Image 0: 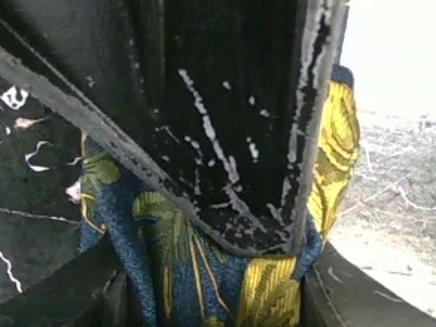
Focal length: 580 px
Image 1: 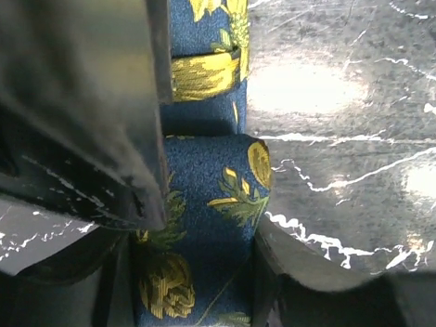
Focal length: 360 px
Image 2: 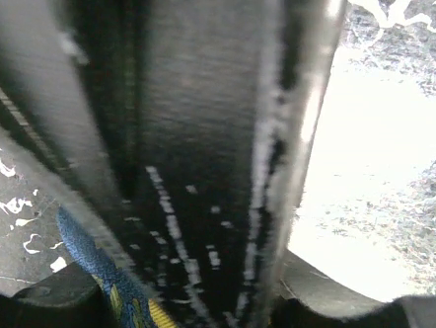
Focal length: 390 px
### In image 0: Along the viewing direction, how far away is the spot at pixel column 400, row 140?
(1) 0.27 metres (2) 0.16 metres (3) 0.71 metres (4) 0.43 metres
2

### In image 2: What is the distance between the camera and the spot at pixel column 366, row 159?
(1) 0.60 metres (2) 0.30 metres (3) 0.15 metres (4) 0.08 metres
3

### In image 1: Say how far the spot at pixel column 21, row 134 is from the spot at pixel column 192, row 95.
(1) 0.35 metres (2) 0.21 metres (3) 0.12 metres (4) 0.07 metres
4

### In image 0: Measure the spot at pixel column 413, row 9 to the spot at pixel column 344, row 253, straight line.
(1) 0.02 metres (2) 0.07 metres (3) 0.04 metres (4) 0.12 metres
2

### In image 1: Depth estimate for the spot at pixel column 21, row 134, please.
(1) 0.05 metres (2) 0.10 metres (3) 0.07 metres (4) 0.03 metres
1

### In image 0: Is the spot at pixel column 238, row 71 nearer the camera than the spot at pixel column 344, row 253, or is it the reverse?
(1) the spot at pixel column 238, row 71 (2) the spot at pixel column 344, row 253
1

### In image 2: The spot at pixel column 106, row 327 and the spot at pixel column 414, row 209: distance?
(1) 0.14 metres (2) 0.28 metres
1

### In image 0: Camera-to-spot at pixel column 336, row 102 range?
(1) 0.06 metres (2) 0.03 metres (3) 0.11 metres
3

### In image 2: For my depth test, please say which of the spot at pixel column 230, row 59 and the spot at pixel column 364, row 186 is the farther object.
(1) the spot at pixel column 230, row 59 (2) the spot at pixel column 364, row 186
2

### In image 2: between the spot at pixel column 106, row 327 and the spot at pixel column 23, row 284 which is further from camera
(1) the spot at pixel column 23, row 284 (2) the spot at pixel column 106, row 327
1

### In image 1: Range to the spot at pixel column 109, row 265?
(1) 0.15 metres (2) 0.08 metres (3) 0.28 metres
2

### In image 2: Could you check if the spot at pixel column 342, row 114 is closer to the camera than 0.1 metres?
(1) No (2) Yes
1

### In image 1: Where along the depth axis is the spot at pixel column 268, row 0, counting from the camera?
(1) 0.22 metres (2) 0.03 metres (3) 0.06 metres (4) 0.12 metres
4

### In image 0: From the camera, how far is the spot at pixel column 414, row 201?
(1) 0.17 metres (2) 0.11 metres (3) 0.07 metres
1

